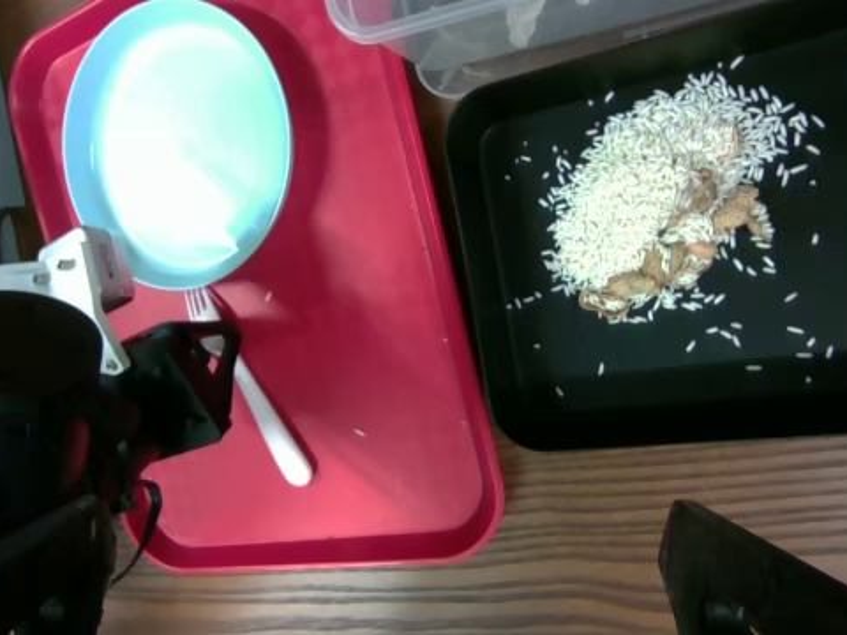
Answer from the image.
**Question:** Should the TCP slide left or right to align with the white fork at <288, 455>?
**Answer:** Left.

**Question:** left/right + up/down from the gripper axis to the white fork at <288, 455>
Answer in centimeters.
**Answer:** Left: 6.7 centimeters, down: 17.3 centimeters.

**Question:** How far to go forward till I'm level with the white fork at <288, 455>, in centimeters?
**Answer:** 23.7 centimeters.

